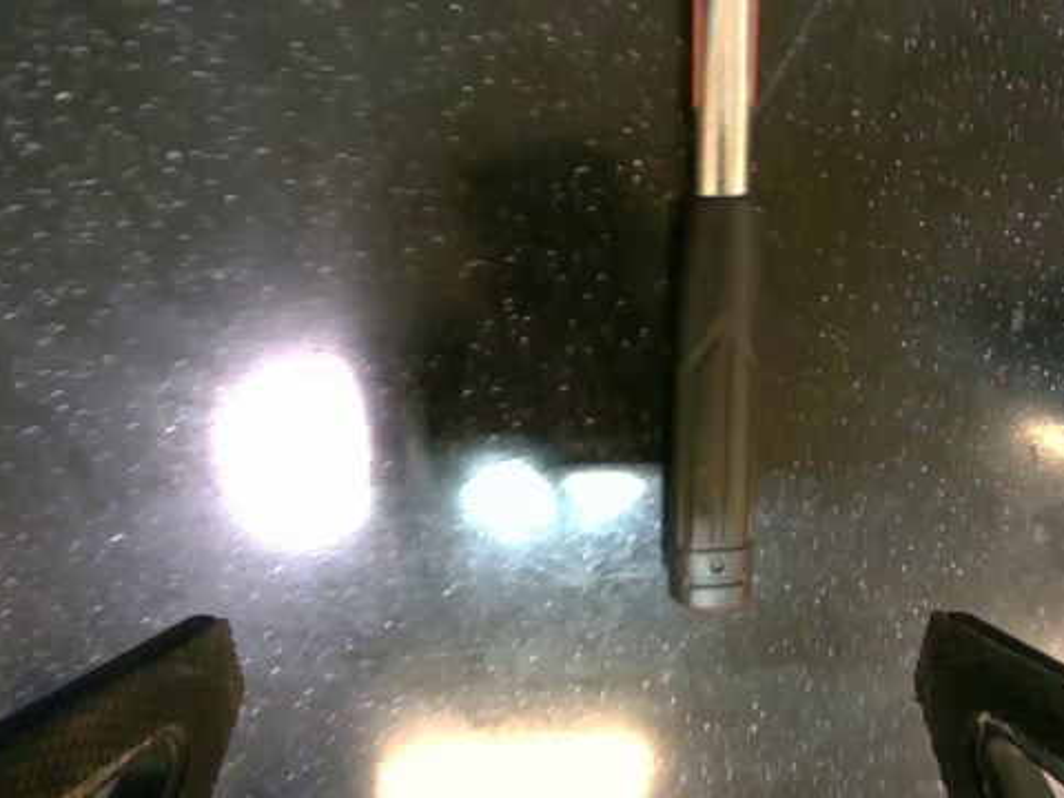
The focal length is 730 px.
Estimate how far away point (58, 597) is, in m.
0.149
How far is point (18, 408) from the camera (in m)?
0.139
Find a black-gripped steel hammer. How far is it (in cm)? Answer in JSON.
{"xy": [712, 380], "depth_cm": 13.2}
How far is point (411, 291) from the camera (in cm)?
13.7
